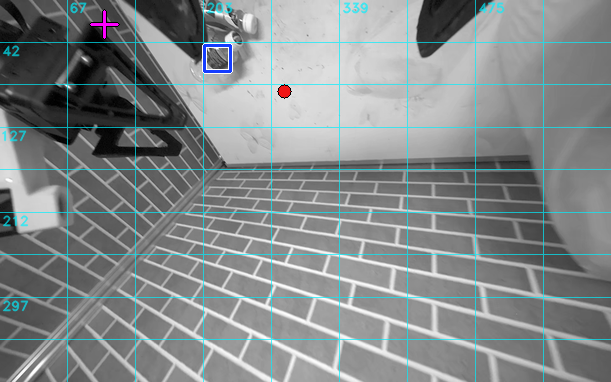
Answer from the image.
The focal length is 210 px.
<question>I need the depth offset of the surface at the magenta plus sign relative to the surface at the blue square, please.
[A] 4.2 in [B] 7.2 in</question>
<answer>[A] 4.2 in</answer>
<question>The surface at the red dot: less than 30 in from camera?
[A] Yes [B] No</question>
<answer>[A] Yes</answer>
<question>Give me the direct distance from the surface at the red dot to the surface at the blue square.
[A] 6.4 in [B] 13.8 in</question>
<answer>[A] 6.4 in</answer>
